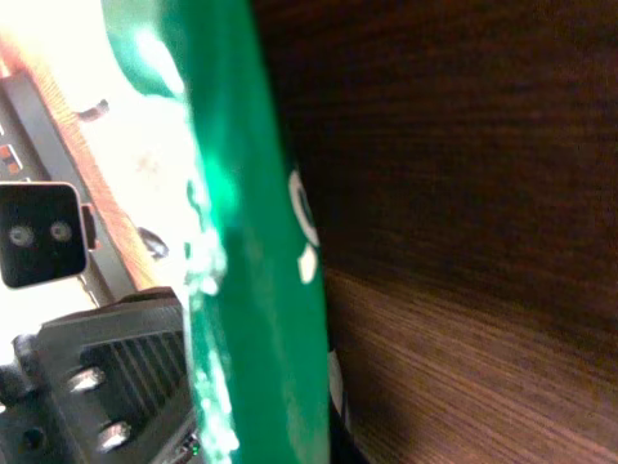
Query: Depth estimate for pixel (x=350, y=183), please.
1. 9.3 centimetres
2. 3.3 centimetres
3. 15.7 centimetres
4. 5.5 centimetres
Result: 1. 9.3 centimetres
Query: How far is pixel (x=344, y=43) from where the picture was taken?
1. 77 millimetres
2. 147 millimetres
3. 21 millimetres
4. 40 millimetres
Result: 1. 77 millimetres
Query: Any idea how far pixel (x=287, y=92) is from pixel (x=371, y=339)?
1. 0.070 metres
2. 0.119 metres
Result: 1. 0.070 metres
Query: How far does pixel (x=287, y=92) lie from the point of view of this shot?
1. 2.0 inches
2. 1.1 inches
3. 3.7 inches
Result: 3. 3.7 inches
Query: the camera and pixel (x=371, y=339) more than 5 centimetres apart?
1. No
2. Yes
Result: 2. Yes
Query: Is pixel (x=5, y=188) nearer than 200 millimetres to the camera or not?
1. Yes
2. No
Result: 1. Yes
